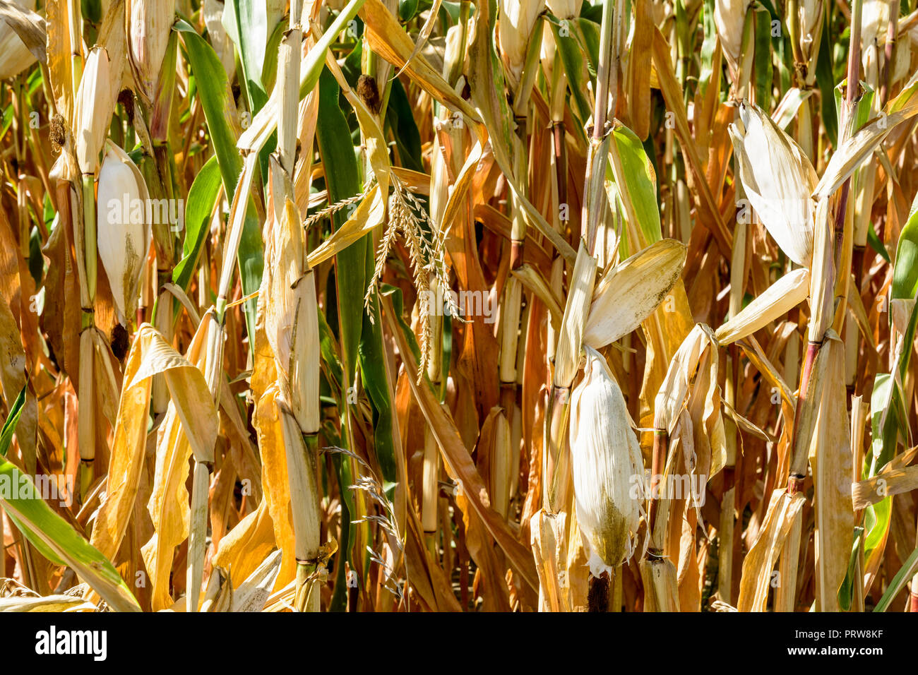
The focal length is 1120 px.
Query: how wide would u say the white corn husk located at (605, 467) is
Report lengths in m. Use a full sentence.
Result: The white corn husk located at (605, 467) measures 0.067 metres across.
Query: How long is it, the white corn husk located at (605, 467)? Report lengths in m. Use a full sentence.
Result: Measured along its longest side, the white corn husk located at (605, 467) is about 0.215 metres.
